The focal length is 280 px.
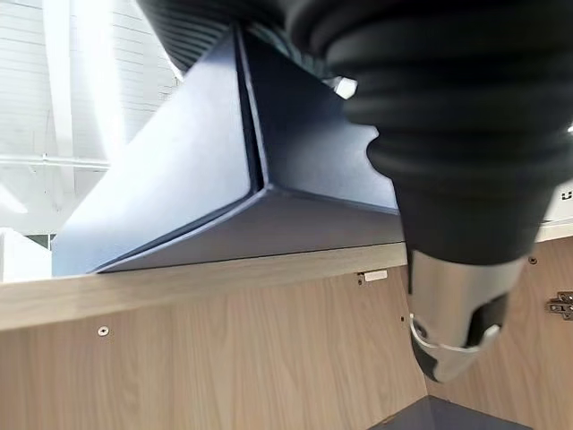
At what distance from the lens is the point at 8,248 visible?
0.493 meters

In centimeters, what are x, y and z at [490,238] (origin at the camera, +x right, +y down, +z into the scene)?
(4.3, 0.2, 6.3)

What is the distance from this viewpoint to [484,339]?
8.7 centimetres

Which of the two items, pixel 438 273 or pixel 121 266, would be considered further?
pixel 121 266

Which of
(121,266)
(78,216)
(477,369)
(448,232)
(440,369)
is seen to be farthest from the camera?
(477,369)

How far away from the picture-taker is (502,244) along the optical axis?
0.206ft

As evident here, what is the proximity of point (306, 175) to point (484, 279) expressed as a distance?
0.051 m

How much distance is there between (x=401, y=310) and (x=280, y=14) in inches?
27.11

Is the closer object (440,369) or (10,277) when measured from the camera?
(440,369)

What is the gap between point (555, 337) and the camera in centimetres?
47.7

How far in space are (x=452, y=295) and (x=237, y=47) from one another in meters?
0.087

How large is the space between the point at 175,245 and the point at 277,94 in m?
0.058

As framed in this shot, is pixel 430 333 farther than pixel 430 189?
Yes

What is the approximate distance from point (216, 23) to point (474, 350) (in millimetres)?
121

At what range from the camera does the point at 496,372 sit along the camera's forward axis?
21.75 inches

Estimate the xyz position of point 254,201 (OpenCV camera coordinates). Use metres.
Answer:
(-0.010, -0.007, 0.068)

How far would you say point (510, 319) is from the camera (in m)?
0.530

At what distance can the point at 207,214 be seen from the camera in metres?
0.076

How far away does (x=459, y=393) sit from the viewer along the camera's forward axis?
0.614 m

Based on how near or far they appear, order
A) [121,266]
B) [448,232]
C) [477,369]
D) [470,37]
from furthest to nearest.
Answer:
[477,369] > [121,266] > [448,232] > [470,37]

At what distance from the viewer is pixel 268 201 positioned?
0.070m

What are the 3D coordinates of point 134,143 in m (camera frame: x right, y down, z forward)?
(-0.071, -0.039, 0.126)

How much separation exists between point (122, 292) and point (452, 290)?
135 mm
